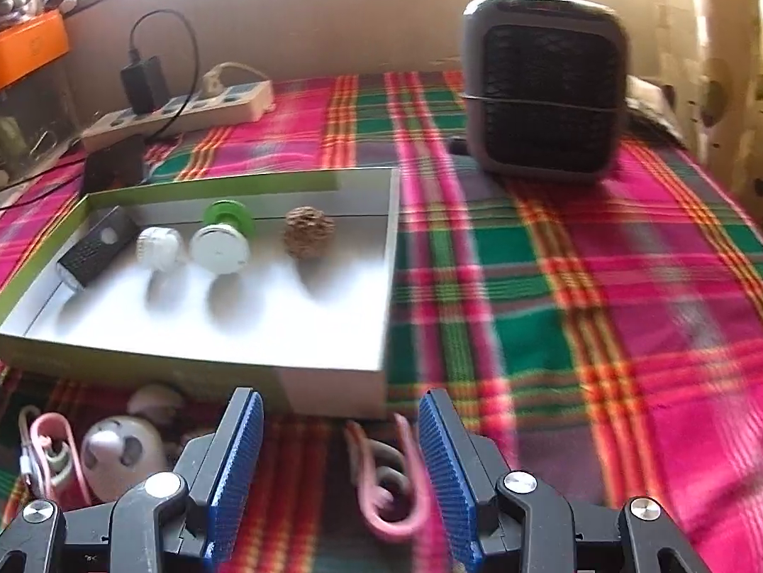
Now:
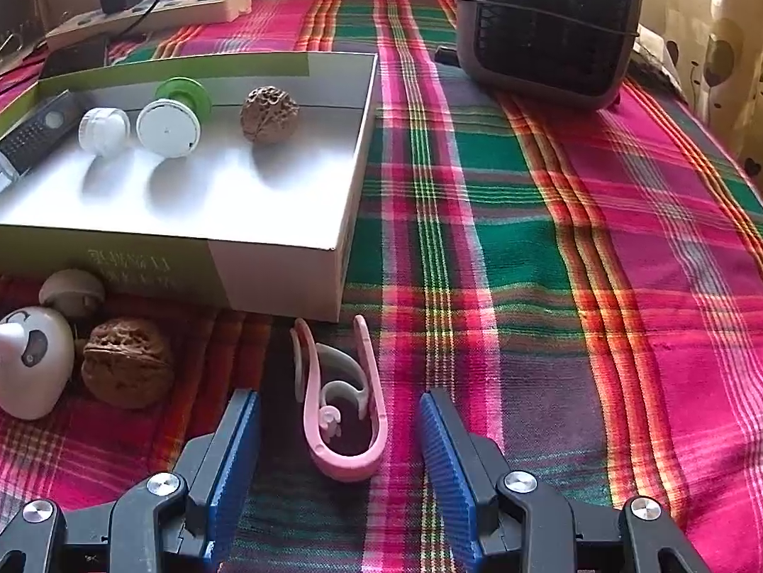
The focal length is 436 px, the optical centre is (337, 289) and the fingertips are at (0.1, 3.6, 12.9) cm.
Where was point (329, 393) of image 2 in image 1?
[378, 476]
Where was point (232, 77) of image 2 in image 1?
[269, 194]
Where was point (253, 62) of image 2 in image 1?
[287, 181]
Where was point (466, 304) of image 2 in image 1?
[487, 393]
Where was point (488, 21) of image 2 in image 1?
[493, 116]
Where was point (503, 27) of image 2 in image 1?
[506, 120]
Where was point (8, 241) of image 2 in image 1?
[90, 359]
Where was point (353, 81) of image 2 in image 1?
[378, 193]
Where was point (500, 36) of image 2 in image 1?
[505, 129]
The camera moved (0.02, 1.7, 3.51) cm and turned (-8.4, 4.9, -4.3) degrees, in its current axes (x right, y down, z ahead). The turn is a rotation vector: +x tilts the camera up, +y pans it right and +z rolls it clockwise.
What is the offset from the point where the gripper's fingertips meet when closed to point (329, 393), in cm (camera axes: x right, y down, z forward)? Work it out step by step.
Match in image 1: (378, 476)
Lens distortion: too large to triangulate
Estimated depth: about 11.7 cm
Right of the camera = (x - centre x) * depth / focal length = (329 - 337) * 11.7 / 436 = -0.2 cm
Down from the camera = (y - centre y) * depth / focal length = (393 - 289) * 11.7 / 436 = 2.8 cm
Offset = (right, down, depth) - fingertips = (-0.2, 2.8, 11.7) - (0.1, 3.6, 12.9) = (-0.3, -0.8, -1.2) cm
Between the fingers? maybe
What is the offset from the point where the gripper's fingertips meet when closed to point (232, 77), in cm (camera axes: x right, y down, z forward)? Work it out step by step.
Match in image 1: (269, 194)
Lens distortion: too large to triangulate
Estimated depth: about 22.7 cm
Right of the camera: about -6.1 cm
Down from the camera: about -12.3 cm
Offset = (right, down, depth) - fingertips = (-6.1, -12.3, 22.7) - (0.1, 3.6, 12.9) = (-6.2, -15.9, 9.8) cm
Between the fingers? no
